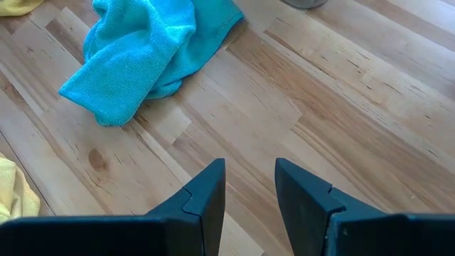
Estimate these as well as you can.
distance gripper fingertips→the yellow towel at (x=19, y=200)? Use inches. Roughly is fine. Format: JSON -> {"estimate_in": 12}
In the left-right direction, how far is the teal towel at (x=153, y=39) from the fingers? Use inches. Roughly is fine. Format: JSON Use signs: + is right. -> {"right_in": -4}
How far in front of the end effector tip, along its axis, is the teal towel at (x=153, y=39)? Use inches. Roughly is fine. Format: JSON -> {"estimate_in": 6}
